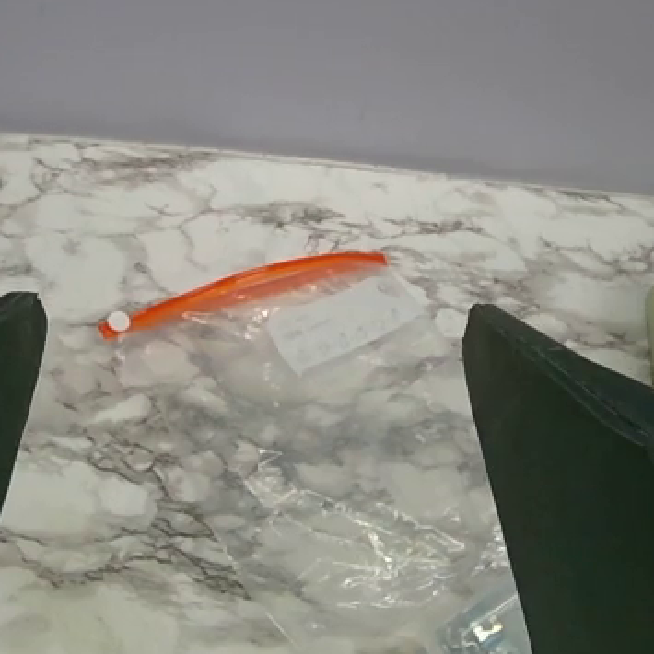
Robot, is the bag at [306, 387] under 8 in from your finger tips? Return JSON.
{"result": false}
